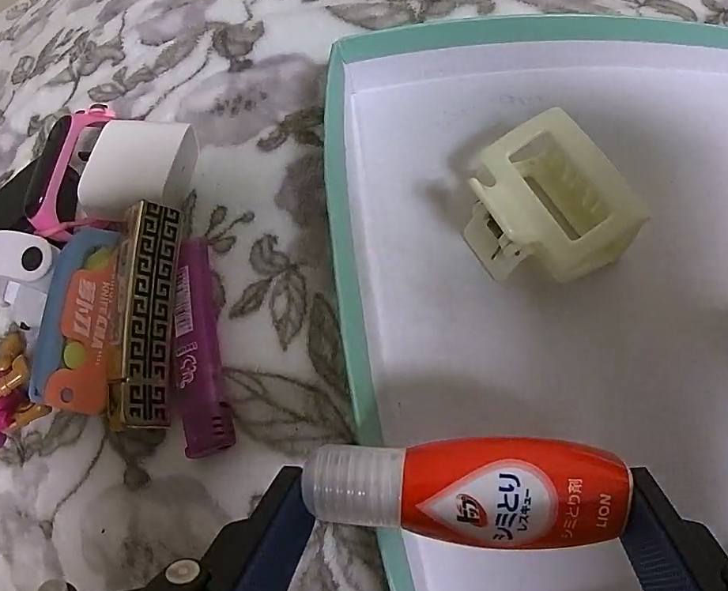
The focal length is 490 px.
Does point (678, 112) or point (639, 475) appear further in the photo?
point (678, 112)

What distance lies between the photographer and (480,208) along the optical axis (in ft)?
0.478

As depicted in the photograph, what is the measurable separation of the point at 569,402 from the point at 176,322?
137 mm

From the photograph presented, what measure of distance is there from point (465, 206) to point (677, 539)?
129 mm

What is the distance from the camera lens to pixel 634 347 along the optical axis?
141mm

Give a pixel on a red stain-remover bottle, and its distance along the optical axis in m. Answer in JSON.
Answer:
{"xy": [472, 493], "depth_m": 0.093}

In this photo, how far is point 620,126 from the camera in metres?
0.172

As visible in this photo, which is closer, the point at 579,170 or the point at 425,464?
the point at 425,464

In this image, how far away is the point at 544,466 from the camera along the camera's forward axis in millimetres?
93

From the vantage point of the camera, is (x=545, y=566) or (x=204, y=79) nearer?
(x=545, y=566)

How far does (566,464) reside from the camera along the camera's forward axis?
0.304ft

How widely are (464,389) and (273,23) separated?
0.208 m

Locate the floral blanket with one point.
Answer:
(69, 43)

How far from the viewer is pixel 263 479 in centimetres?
15.1

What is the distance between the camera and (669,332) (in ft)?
0.461

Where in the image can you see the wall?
(377, 438)

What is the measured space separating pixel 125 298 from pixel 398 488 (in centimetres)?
11.3

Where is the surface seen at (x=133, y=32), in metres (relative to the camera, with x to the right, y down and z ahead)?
(-0.156, -0.170, 0.256)

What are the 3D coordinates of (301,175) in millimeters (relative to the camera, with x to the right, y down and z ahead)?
(-26, -47, 189)

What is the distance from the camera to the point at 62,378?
5.90 inches
